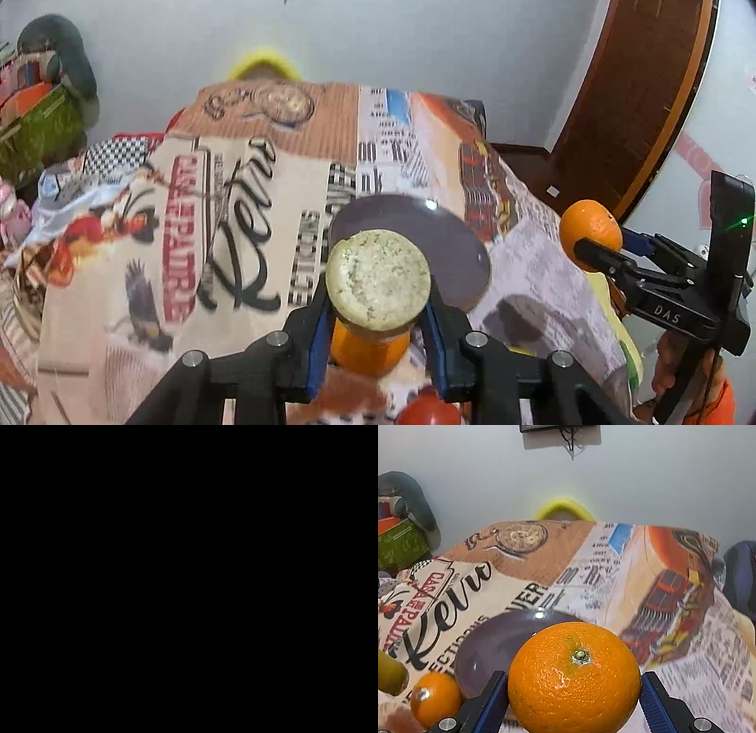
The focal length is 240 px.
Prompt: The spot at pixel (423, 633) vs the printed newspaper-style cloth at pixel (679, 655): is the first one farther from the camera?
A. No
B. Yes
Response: B. Yes

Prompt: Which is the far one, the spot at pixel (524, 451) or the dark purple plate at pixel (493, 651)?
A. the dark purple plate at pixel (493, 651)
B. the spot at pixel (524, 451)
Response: B. the spot at pixel (524, 451)

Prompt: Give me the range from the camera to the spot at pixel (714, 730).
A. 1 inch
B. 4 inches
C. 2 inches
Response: C. 2 inches

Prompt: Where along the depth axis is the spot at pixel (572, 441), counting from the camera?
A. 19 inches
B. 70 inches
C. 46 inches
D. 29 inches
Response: C. 46 inches

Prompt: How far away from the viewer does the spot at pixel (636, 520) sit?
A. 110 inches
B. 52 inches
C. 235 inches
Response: B. 52 inches

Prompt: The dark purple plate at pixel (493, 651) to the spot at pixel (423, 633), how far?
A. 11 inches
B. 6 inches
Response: B. 6 inches

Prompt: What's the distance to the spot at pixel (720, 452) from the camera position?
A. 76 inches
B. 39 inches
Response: B. 39 inches

